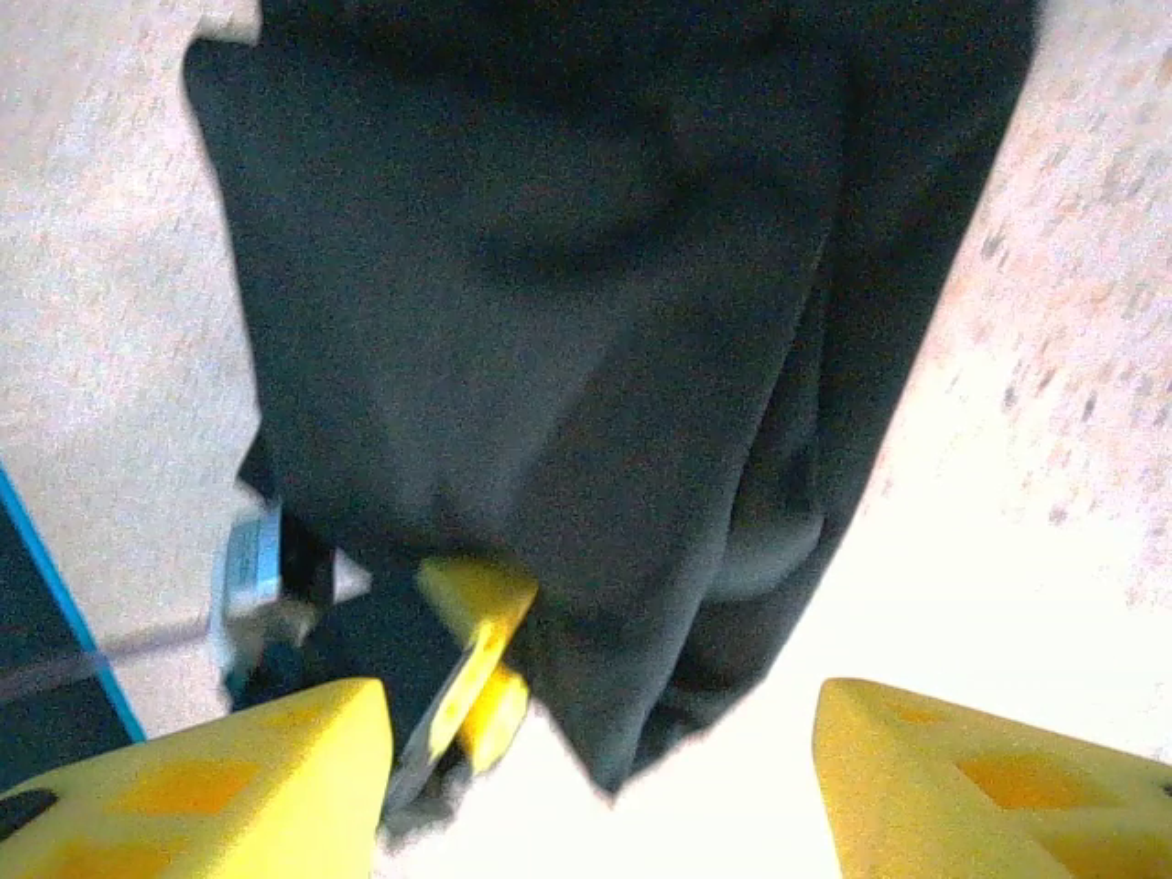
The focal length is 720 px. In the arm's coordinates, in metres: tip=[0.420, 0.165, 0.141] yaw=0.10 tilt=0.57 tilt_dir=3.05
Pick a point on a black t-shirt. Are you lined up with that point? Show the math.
Black t-shirt: at (605, 422)
Where the gripper would land: (847, 434)
Gap right in the image ~ -0.057 m
Gap up in the image ~ 0.002 m
Image right, in the arm's axes = (cos(yaw), sin(yaw)) = (cos(0.10), sin(0.10)) = (0.995, 0.100)
Image up, in the arm's axes = (-sin(yaw), cos(yaw)) = (-0.100, 0.995)
Move = gap right * image right + gap up * image up = -0.057 * (0.995, 0.100) + 0.002 * (-0.100, 0.995) = (-0.057, -0.004) m
Goal = tip + move = (0.420, 0.165) + (-0.057, -0.004) = (0.363, 0.161) m
Distance to move = sqrt((-0.057)**2 + (-0.004)**2) = 0.057 m
Lined up (within 0.02 m)? 0.057 >= 0.02, so no
